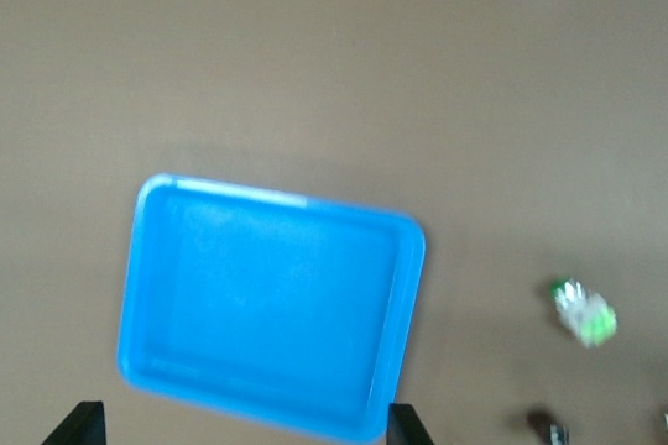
(1) Before I do anything, I need to know how wide the blue tray is.
Solution: 33.1 cm
(2) What depth does the camera see the blue tray at?
Solution: 57.2 cm
